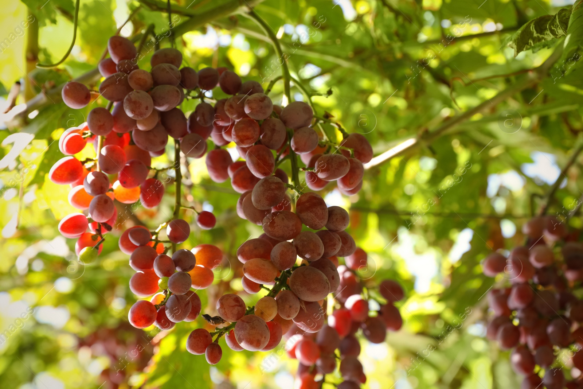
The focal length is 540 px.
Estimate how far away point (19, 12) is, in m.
0.415
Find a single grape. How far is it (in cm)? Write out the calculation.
Pixel: (309, 284)
Endpoints: (290, 276), (329, 292)
Apparent size = sqrt((329 - 290)^2 + (292 - 276)^2) = 42 px
Actual size ≈ 2.2 cm
Depth = focal length * actual size / apparent size = 540 * 2.2 / 42 = 28.3 cm
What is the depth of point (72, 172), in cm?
32.3
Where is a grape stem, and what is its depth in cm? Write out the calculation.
Pixel: (286, 87)
Endpoints: (251, 8), (298, 186)
Apparent size = sqrt((298 - 251)^2 + (186 - 8)^2) = 184 px
Actual size ≈ 11.7 cm
Depth = focal length * actual size / apparent size = 540 * 11.7 / 184 = 34.3 cm
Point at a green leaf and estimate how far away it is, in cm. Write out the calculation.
Pixel: (540, 32)
Endpoints: (512, 47), (570, 15)
Apparent size = sqrt((570 - 512)^2 + (47 - 15)^2) = 66 px
Actual size ≈ 4.1 cm
Depth = focal length * actual size / apparent size = 540 * 4.1 / 66 = 33.5 cm
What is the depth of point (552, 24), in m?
0.328
